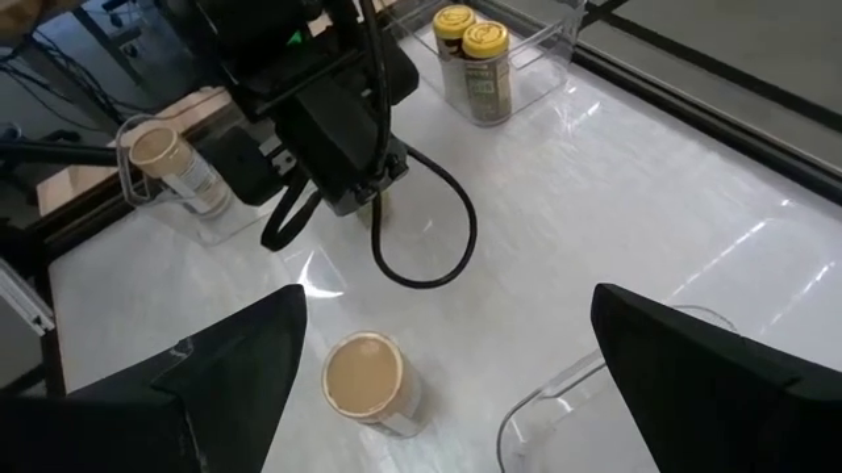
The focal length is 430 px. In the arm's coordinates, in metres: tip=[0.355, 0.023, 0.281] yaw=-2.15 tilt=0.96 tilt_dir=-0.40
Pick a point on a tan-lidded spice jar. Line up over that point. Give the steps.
Tan-lidded spice jar: pixel (370, 376)
Going straight down, the gripper lands at: (522, 447)
Gap right in the image: about -0.092 m
Gap up in the image: about 0.035 m
Image right, in the arm's axes = (cos(yaw), sin(yaw)) = (cos(-2.15), sin(-2.15)) = (-0.547, -0.837)
Image up, in the arm's axes = (-sin(yaw), cos(yaw)) = (0.837, -0.547)
Move = gap right * image right + gap up * image up = -0.092 * (-0.547, -0.837) + 0.035 * (0.837, -0.547) = (0.080, 0.058) m
Target = tip + move = (0.355, 0.023) + (0.080, 0.058) = (0.435, 0.081) m
Length of the move = sqrt(0.080^2 + 0.058^2) = 0.099 m
Lined up before the move (within 0.02 m)? 0.099 >= 0.02, so no
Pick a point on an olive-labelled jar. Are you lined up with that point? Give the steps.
Olive-labelled jar: pixel (483, 38)
Going straight down, the gripper lands at: (522, 447)
Gap right in the image: about 0.015 m (as if seen from straight overhead; perspective puts the point's pixel left of the landing spot)
Gap up in the image: about 0.379 m
Image right, in the arm's axes = (cos(yaw), sin(yaw)) = (cos(-2.15), sin(-2.15)) = (-0.547, -0.837)
Image up, in the arm's axes = (-sin(yaw), cos(yaw)) = (0.837, -0.547)
Move = gap right * image right + gap up * image up = 0.015 * (-0.547, -0.837) + 0.379 * (0.837, -0.547) = (0.309, -0.220) m
Target = tip + move = (0.355, 0.023) + (0.309, -0.220) = (0.664, -0.197) m
Length of the move = sqrt(0.309^2 + (-0.220)^2) = 0.379 m
Lined up (within 0.02 m)? 0.379 >= 0.02, so no
